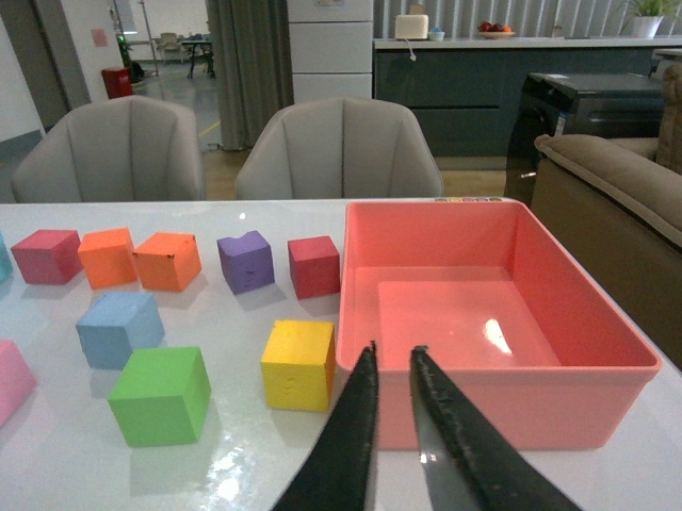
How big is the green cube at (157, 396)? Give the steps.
True span ≈ 9.1 cm
Edge pixels: (109, 399), (209, 394)
Span in the image = √((209 − 109)² + (399 − 394)²) = 100 px
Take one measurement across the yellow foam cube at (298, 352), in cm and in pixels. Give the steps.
True span ≈ 8.5 cm
Edge pixels: (296, 409), (300, 320)
Span in the image = √((300 − 296)² + (409 − 320)²) = 89 px
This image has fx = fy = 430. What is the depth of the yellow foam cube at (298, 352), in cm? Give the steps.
Distance = focal length × true span / span in the image = 430 × 8.5 / 89 = 41.1 cm
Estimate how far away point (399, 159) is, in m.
1.020
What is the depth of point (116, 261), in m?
0.594
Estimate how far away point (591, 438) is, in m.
0.358
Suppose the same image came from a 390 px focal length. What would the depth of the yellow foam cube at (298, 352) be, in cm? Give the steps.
Distance = focal length × true span / span in the image = 390 × 8.5 / 89 = 37.2 cm
